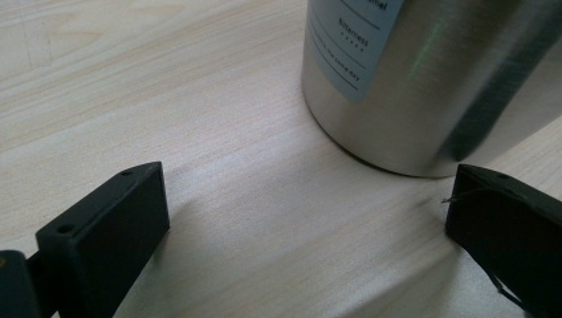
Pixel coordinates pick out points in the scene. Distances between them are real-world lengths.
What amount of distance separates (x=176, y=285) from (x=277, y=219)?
39 millimetres

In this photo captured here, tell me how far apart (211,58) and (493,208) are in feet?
0.40

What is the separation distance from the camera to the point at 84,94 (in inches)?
4.91

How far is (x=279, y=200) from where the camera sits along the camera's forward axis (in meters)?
0.10

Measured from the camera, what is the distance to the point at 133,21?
14.6cm

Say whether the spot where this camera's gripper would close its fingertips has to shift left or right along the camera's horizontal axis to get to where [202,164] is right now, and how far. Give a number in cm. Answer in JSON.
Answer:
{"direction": "left", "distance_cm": 4.0}

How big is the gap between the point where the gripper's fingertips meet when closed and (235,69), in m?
0.06

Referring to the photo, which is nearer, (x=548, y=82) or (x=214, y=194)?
(x=548, y=82)

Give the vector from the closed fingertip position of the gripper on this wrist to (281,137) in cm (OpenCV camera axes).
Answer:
(-1.0, -1.5, 0.3)

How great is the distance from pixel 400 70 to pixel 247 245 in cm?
7.0

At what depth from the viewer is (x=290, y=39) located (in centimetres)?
14.1

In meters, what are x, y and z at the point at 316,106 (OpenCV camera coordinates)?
(0.014, -0.020, 0.110)

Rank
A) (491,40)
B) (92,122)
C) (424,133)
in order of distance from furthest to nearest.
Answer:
(92,122) > (424,133) > (491,40)

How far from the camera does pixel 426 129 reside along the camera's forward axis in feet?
0.27

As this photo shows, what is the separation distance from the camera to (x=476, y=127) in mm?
78

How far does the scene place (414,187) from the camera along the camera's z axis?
105 millimetres

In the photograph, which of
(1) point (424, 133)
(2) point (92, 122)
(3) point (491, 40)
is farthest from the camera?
(2) point (92, 122)

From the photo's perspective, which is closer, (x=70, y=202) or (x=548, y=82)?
(x=548, y=82)

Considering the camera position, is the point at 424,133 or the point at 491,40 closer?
the point at 491,40

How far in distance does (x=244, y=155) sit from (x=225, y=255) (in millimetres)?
37

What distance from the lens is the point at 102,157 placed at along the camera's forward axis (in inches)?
4.39

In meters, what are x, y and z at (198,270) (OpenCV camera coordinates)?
(-0.026, 0.037, 0.093)

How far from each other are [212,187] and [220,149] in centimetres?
1.6

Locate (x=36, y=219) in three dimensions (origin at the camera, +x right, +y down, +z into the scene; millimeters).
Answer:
(-86, 22, 101)

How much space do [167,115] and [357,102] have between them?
0.08 metres

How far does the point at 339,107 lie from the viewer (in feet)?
0.32

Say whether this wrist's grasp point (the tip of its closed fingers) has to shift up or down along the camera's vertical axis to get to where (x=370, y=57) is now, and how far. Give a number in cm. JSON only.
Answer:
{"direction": "up", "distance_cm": 3.3}
